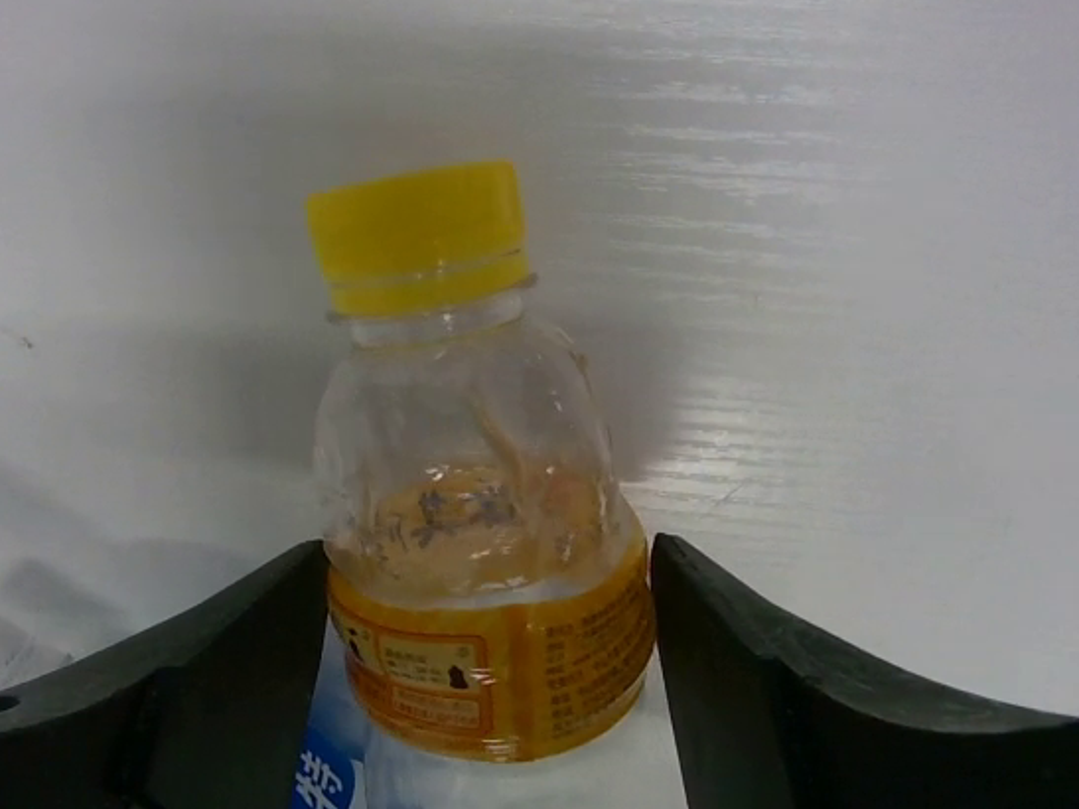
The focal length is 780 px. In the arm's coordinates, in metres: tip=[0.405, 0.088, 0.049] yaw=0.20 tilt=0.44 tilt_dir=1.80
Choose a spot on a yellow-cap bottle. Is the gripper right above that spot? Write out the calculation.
Yellow-cap bottle: pixel (474, 545)
Where the gripper would land: (489, 552)
Gap right in the image ≈ 0.000 m
Gap up in the image ≈ 0.018 m
Image right, in the arm's axes = (cos(yaw), sin(yaw)) = (cos(0.20), sin(0.20)) = (0.980, 0.199)
Image up, in the arm's axes = (-sin(yaw), cos(yaw)) = (-0.199, 0.980)
Move = gap right · image right + gap up · image up = 0.000 · (0.980, 0.199) + 0.018 · (-0.199, 0.980) = (-0.004, 0.018) m
Goal = tip + move = (0.405, 0.088) + (-0.004, 0.018) = (0.401, 0.106) m
Length of the move = √((-0.004)² + 0.018²) = 0.018 m
Lined up (within 0.02 m)? 0.018 < 0.02, so yes
